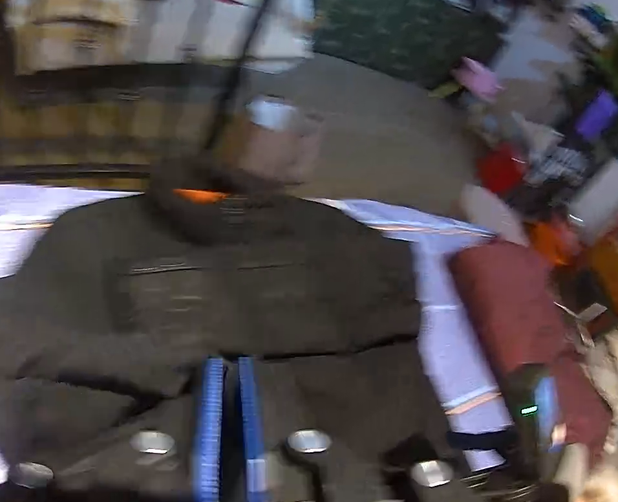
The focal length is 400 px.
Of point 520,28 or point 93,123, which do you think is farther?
point 520,28

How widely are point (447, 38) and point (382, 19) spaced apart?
65.3 centimetres

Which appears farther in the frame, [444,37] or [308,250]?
[444,37]

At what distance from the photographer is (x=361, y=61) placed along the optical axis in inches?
105.26

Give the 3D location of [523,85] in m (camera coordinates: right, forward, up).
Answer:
(1.965, 2.915, 1.425)

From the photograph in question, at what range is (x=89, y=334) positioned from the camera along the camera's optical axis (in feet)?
1.09

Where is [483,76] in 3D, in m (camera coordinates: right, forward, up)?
(1.468, 2.762, 1.376)

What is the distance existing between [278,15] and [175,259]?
160.0 cm

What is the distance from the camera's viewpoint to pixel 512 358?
0.64m

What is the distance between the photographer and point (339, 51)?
2557 millimetres

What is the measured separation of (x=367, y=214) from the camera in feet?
2.47

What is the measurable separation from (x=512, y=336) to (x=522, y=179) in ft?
6.04

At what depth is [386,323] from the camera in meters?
0.51

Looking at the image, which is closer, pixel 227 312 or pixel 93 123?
pixel 227 312

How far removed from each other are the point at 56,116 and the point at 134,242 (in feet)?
3.85

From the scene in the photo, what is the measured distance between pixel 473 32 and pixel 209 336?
3.37m

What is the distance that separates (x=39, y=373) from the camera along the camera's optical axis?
281mm

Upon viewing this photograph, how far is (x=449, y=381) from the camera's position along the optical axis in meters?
0.60

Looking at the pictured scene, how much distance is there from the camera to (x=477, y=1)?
2643 millimetres

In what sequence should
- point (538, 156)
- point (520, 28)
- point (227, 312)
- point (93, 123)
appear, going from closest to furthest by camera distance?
point (227, 312) < point (93, 123) < point (538, 156) < point (520, 28)

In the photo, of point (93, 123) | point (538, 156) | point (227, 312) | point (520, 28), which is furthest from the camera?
point (520, 28)

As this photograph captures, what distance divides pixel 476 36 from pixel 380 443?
3369mm

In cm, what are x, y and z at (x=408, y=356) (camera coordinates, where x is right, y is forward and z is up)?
(14.1, 52.0, -14.2)
